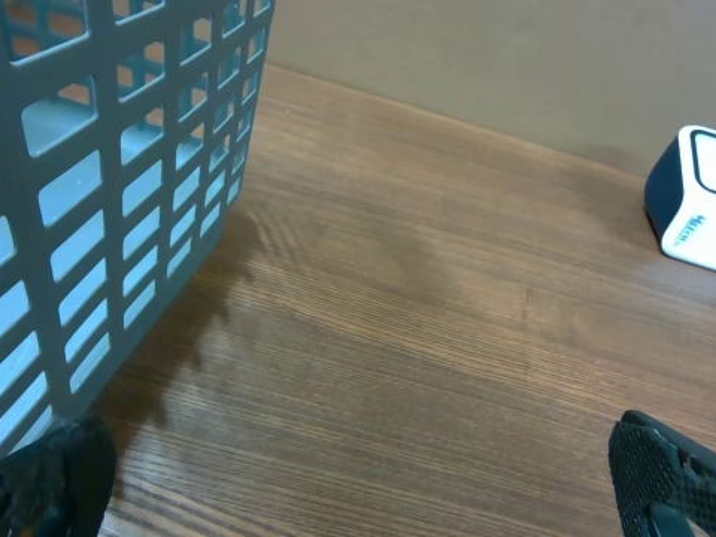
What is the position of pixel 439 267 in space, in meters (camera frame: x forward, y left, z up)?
(0.371, -0.062, 0.001)

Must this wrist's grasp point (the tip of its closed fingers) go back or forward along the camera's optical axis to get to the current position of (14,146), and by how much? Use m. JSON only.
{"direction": "forward", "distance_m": 0.018}

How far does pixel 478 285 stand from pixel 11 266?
298 mm

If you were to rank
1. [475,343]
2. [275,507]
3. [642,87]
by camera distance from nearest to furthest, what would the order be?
1. [275,507]
2. [475,343]
3. [642,87]

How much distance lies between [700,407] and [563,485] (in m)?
0.136

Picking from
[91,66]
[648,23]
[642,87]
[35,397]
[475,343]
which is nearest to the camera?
[91,66]

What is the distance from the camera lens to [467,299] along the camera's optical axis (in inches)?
13.77

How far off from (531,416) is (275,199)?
0.247 m

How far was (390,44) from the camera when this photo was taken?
0.553 m

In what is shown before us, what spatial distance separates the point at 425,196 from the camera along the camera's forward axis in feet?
1.451

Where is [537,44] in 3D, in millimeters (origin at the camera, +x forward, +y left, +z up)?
(518, -195, 243)

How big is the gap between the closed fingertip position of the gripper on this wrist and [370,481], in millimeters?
159

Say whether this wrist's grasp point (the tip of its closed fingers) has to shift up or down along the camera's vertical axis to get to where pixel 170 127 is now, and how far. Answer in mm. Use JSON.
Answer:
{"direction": "up", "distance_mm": 87}

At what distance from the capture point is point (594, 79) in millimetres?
527

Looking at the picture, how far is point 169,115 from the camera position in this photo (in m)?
0.180

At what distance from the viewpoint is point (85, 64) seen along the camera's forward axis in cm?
12.7

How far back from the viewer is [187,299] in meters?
0.299

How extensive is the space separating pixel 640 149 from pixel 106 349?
0.592m

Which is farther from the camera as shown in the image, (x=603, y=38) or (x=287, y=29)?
(x=287, y=29)

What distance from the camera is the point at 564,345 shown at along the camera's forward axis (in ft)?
1.102

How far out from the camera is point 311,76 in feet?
1.933

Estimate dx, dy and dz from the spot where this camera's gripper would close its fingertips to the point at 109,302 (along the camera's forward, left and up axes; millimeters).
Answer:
(100, 100, 20)

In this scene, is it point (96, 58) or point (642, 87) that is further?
point (642, 87)

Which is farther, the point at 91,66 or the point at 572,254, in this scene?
the point at 572,254

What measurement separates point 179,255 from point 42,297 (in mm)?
119

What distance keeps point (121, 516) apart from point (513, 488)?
187 millimetres

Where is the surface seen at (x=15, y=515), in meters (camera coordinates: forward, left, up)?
(0.069, 0.049, -0.035)
